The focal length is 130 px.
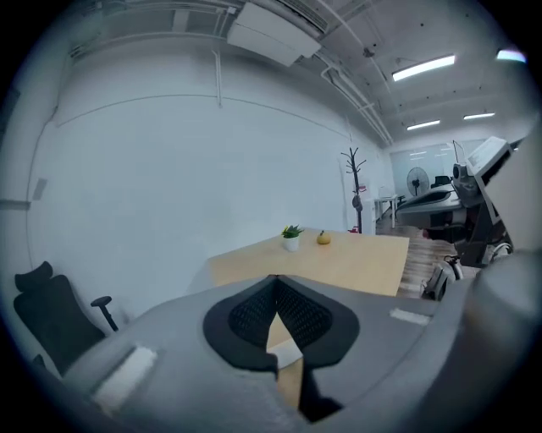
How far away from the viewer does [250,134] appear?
105.2 centimetres

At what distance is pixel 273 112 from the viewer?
1183mm

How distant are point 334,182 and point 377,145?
3.771 metres

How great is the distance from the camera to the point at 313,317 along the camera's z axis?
0.062m

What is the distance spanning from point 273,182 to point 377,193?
3393 millimetres

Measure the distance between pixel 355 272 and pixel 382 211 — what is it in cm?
442.9

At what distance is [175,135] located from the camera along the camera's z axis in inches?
28.42

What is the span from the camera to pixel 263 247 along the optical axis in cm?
96.8

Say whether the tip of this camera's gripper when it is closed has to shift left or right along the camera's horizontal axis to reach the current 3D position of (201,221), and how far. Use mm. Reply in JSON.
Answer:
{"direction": "left", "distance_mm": 535}

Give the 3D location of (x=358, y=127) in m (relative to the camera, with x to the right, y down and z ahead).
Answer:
(2.182, -2.229, 2.552)

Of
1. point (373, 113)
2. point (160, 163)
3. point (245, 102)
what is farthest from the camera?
point (373, 113)

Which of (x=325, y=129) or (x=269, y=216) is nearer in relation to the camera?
(x=269, y=216)

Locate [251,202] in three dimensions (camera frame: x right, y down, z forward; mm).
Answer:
(-191, -96, 1072)

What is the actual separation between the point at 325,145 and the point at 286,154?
848 mm

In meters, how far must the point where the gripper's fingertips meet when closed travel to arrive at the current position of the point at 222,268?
0.720

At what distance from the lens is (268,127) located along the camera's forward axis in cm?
115.2

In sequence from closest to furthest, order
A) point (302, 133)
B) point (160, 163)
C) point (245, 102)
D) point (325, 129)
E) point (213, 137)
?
point (160, 163) < point (213, 137) < point (245, 102) < point (302, 133) < point (325, 129)

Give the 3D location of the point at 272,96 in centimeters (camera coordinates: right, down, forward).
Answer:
(-1.6, -136.0, 117.5)

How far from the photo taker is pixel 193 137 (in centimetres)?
79.5

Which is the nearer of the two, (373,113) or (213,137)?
(213,137)

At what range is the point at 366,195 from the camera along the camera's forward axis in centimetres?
202.2

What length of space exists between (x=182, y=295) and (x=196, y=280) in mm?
176

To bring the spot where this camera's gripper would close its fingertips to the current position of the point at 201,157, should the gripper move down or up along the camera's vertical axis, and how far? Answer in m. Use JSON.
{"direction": "up", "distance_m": 0.475}

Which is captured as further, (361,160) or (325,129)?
(361,160)

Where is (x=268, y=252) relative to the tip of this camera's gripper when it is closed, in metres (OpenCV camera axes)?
(-0.040, 0.213, 0.744)

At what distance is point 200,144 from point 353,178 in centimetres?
240.6

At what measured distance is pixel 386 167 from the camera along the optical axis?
3.763m
